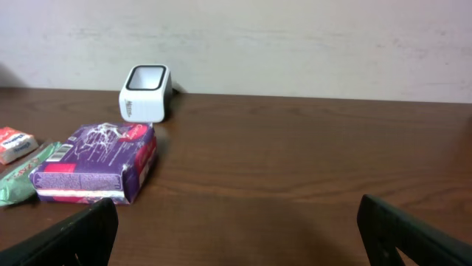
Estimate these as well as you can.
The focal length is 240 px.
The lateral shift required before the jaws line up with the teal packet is 259 millimetres left.
